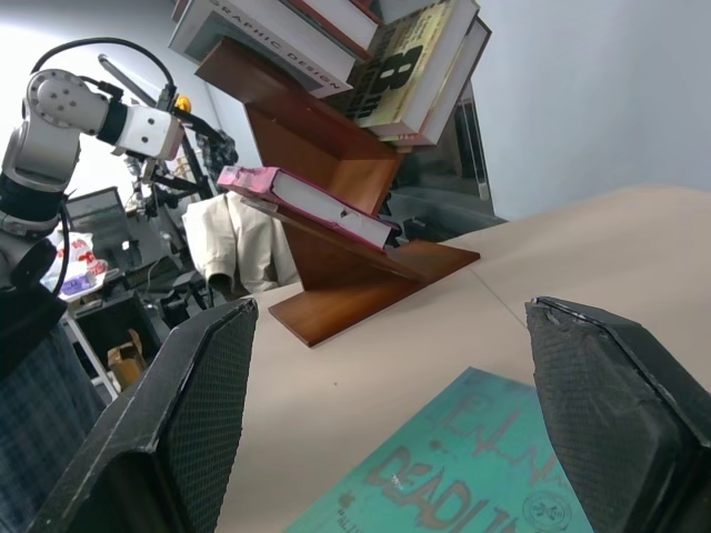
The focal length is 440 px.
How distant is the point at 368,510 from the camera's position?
10.77 inches

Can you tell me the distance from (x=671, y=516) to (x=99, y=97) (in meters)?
0.499

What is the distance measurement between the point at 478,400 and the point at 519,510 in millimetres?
99

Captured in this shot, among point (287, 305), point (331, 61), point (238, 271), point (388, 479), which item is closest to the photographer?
point (388, 479)

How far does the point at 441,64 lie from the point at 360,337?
339mm

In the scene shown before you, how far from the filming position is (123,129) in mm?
433

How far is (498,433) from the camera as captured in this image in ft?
0.981

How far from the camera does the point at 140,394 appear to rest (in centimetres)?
6.4

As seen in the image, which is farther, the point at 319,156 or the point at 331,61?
the point at 319,156

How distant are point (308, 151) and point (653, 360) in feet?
2.040

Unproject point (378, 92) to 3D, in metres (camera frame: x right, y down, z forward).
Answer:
(0.033, -0.217, 0.540)

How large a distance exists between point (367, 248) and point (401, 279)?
140 millimetres

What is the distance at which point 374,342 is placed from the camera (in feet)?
1.737

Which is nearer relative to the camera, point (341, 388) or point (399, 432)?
point (399, 432)

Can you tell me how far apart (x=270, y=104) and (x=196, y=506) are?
1.792 ft

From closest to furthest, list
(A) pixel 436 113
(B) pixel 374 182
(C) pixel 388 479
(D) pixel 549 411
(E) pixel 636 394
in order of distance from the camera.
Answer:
(E) pixel 636 394 < (D) pixel 549 411 < (C) pixel 388 479 < (A) pixel 436 113 < (B) pixel 374 182

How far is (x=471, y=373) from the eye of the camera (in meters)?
0.368

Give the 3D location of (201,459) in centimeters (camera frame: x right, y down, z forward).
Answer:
(-2.3, 3.0, 6.8)

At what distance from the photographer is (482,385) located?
0.350 meters

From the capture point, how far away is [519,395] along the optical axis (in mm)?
327

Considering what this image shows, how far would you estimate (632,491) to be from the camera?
0.064 metres

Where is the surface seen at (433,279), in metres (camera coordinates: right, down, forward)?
(0.120, 0.017, 0.643)

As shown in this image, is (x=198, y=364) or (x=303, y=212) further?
(x=303, y=212)
